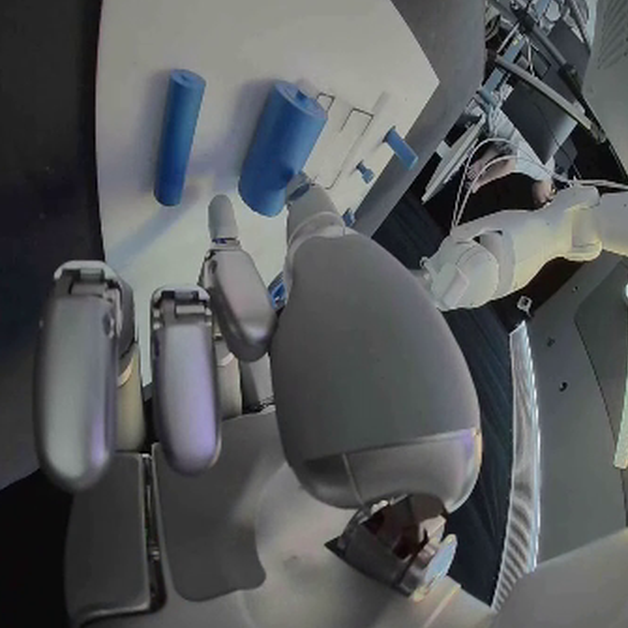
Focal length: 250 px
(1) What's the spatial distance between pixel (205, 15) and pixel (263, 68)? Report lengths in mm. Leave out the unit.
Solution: 41
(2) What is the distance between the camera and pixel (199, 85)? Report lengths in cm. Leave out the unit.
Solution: 6.9
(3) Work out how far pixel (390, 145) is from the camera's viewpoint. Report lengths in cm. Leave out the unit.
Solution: 25.6
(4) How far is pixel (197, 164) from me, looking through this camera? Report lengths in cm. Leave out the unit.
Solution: 11.3
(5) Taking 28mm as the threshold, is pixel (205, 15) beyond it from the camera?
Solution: Yes
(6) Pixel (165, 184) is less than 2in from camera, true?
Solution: No
